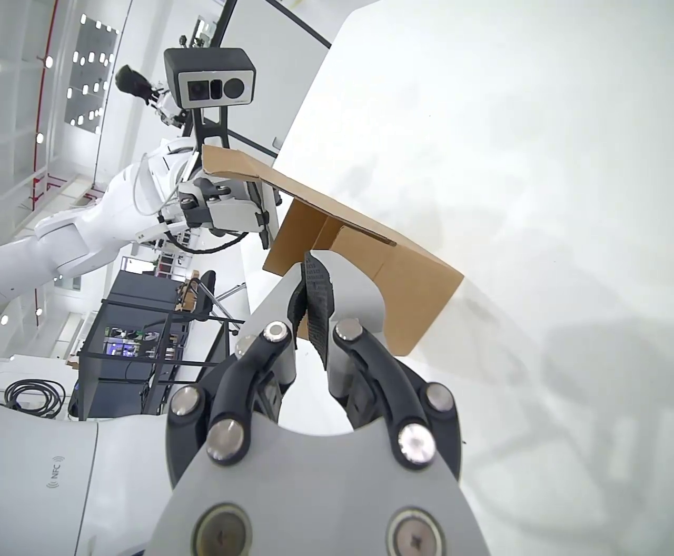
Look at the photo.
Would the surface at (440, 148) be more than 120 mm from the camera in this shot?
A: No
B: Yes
B

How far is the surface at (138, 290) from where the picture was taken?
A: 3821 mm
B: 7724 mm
A

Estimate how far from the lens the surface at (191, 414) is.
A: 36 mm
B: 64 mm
B

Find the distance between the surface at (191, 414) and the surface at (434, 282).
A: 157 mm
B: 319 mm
A

